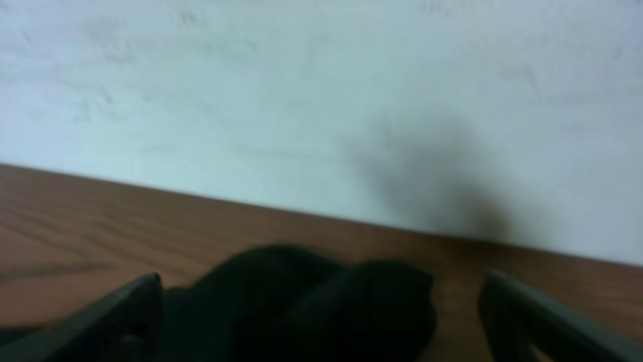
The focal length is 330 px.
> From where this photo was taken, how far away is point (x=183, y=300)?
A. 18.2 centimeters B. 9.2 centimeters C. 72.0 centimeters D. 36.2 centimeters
A
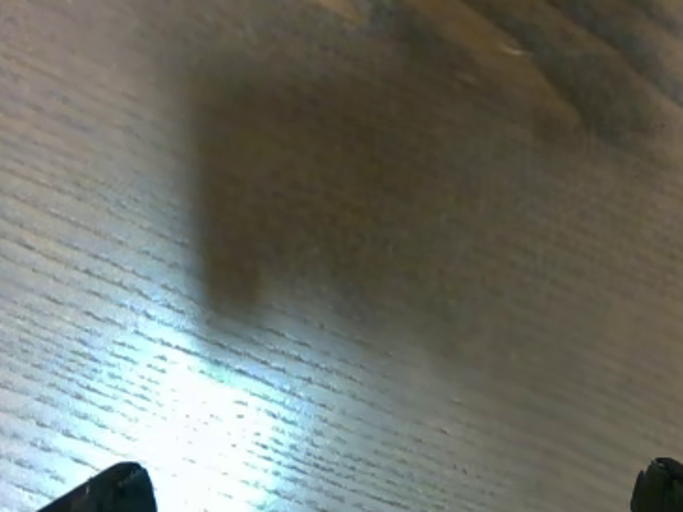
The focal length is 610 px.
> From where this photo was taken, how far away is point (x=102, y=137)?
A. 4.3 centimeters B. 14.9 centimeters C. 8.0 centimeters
B
